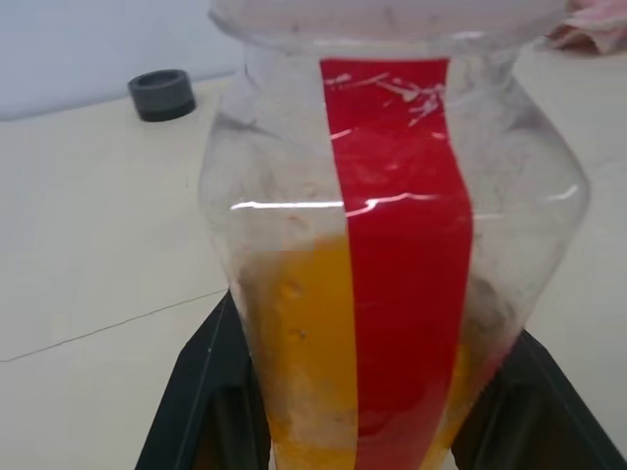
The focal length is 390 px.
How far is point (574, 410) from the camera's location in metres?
0.064

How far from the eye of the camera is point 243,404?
0.200 feet

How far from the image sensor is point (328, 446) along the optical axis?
6.3 centimetres

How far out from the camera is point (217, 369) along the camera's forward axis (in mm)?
63

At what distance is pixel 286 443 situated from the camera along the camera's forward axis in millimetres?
66

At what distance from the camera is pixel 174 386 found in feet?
0.211

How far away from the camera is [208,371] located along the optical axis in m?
0.063

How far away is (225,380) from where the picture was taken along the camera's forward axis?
0.061 metres

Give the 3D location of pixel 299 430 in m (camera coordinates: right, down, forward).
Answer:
(-0.003, 0.032, 0.063)

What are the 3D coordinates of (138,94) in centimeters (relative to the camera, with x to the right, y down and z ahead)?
(-19.9, -15.9, 43.5)

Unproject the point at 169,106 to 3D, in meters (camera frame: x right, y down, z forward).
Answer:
(-0.166, -0.148, 0.443)

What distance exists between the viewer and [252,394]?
0.201ft
